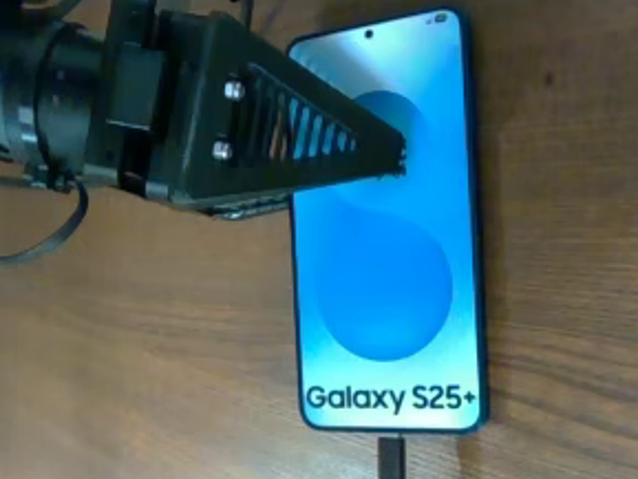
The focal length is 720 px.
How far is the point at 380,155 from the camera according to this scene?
252mm

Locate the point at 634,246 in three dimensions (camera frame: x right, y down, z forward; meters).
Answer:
(0.099, 0.002, 0.222)

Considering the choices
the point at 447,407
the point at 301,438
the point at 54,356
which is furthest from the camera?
the point at 54,356

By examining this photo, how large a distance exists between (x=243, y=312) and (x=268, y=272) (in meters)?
0.032

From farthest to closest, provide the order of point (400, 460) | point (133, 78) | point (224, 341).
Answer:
point (224, 341)
point (400, 460)
point (133, 78)

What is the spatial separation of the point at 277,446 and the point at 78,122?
193 mm

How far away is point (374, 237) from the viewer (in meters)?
0.281

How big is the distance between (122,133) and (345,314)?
0.356 feet

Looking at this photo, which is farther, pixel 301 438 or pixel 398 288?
pixel 301 438

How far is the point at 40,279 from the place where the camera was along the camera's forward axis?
0.637m

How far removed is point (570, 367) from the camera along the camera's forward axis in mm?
237

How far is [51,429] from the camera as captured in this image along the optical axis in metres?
0.613

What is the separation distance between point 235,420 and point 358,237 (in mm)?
160

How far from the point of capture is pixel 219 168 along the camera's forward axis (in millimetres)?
242

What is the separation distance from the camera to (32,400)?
65.5 centimetres

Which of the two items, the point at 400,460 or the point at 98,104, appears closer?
the point at 98,104

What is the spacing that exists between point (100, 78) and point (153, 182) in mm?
38

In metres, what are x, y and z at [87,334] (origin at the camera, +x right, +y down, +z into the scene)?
(-0.180, 0.074, 0.555)

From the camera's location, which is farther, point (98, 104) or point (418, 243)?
point (418, 243)

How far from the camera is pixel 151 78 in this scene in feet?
0.790

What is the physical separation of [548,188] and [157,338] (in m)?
0.295

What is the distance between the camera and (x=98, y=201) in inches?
21.40

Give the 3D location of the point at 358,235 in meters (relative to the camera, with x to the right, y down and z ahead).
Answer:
(0.016, -0.001, 0.284)
